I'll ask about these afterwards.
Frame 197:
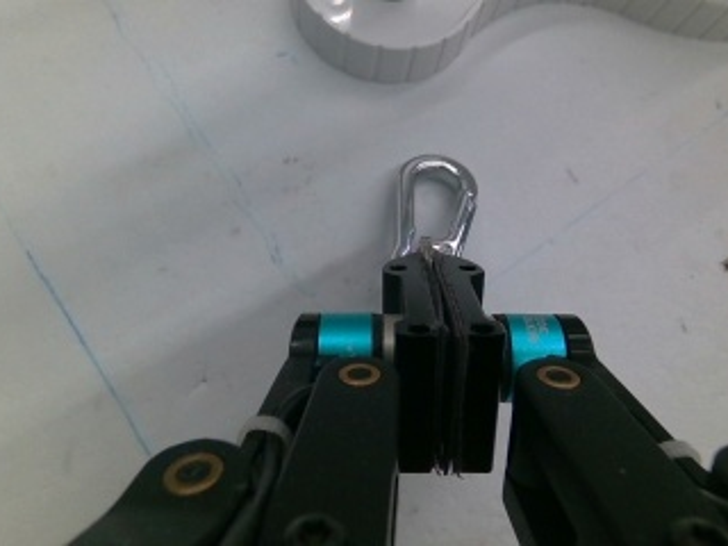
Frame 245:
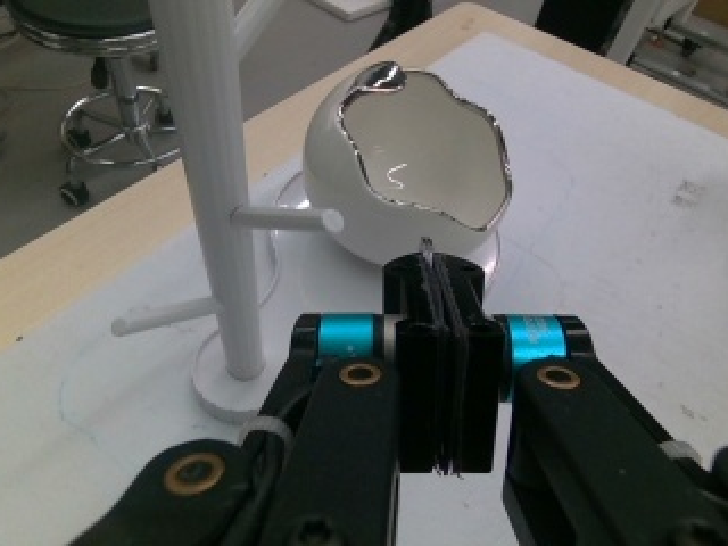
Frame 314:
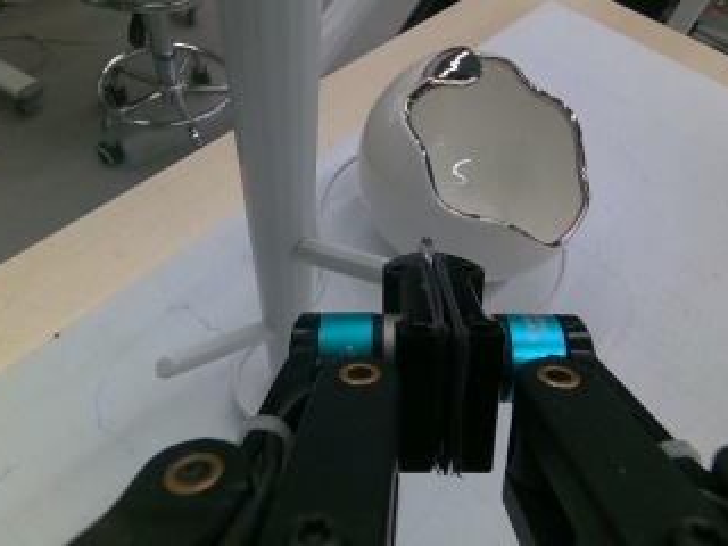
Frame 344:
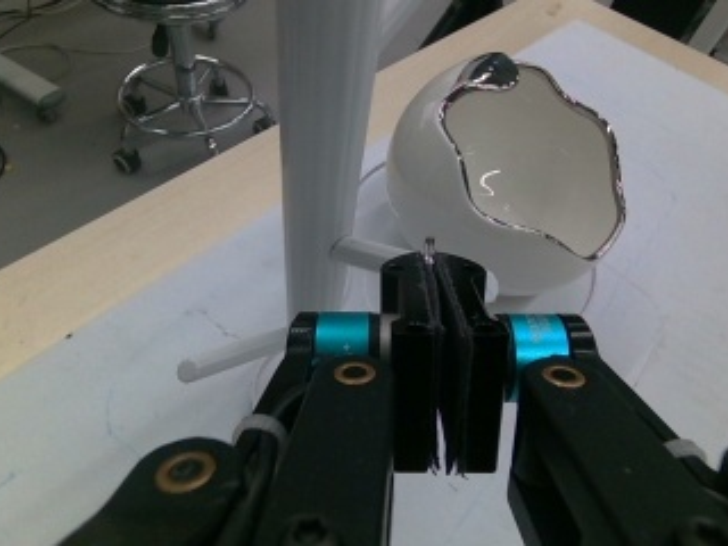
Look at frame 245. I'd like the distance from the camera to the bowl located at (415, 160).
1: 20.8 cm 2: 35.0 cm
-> 2: 35.0 cm
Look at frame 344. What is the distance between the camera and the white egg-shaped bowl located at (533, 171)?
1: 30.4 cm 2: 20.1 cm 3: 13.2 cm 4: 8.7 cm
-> 1: 30.4 cm
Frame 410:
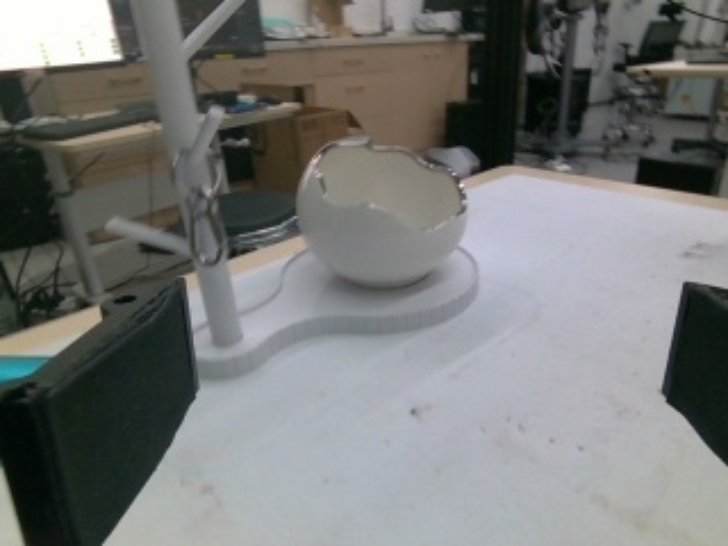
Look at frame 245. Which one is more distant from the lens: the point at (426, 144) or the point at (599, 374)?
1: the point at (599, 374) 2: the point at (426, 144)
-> 2: the point at (426, 144)
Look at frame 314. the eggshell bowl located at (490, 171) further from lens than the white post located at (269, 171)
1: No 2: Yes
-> 2: Yes
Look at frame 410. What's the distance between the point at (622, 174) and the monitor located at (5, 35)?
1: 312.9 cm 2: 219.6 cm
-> 1: 312.9 cm
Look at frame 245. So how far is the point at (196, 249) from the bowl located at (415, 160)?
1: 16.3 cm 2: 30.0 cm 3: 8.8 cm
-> 1: 16.3 cm
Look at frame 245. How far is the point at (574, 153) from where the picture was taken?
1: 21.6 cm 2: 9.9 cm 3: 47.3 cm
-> 3: 47.3 cm
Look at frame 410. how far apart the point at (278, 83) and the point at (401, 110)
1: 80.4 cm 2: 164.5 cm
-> 1: 80.4 cm
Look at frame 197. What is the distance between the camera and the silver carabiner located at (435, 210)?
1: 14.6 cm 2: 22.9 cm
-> 1: 14.6 cm
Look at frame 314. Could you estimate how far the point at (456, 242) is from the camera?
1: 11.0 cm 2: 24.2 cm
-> 2: 24.2 cm
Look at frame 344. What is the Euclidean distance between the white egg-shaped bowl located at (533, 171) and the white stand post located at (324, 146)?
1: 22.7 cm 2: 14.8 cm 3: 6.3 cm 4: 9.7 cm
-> 1: 22.7 cm
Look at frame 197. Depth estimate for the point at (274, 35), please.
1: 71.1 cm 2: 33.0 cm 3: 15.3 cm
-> 3: 15.3 cm
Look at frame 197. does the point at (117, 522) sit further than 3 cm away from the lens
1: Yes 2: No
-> 1: Yes
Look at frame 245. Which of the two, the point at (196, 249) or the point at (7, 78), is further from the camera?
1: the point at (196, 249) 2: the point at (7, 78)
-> 2: the point at (7, 78)
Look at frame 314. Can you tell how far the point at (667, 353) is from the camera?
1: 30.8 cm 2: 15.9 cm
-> 1: 30.8 cm
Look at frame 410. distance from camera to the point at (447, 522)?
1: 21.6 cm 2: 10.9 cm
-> 1: 21.6 cm
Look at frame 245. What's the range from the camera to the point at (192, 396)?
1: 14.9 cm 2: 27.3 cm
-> 2: 27.3 cm
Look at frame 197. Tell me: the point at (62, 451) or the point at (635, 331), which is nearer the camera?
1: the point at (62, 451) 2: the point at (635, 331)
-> 1: the point at (62, 451)
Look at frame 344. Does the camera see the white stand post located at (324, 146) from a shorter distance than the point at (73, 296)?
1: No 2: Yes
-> 2: Yes
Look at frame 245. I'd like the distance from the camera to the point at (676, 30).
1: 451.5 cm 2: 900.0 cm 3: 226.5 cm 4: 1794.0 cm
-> 3: 226.5 cm
